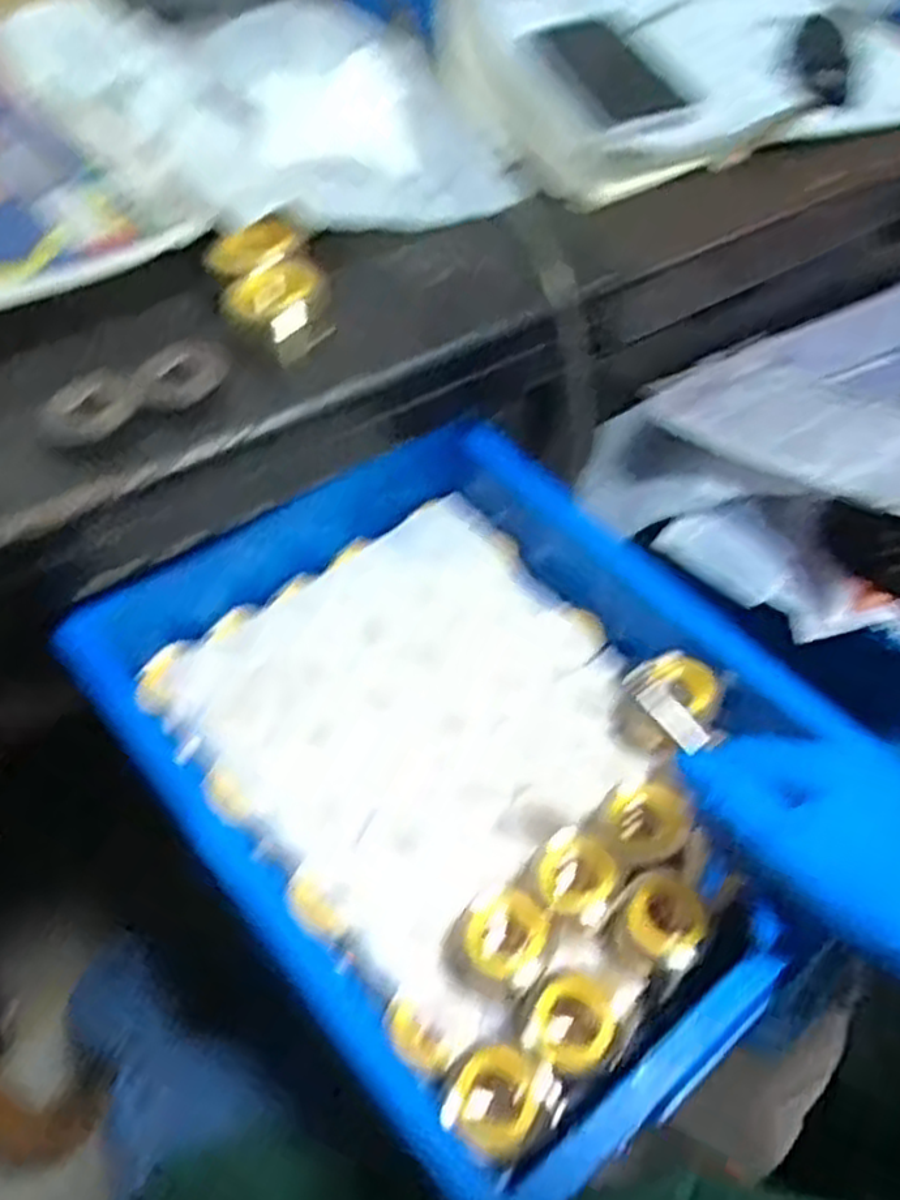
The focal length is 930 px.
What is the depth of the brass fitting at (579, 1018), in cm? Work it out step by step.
Endpoints: (574, 971), (574, 1077)
Real span ≈ 4.3 cm
Apparent span = 1077 - 971 = 106 px
Distance from the camera = focal length · real span / apparent span = 930 · 4.3 / 106 = 37.7 cm
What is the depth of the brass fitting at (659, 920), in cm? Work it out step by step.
Endpoints: (664, 869), (664, 968)
Real span ≈ 4.4 cm
Apparent span = 968 - 869 = 99 px
Distance from the camera = focal length · real span / apparent span = 930 · 4.4 / 99 = 41.3 cm
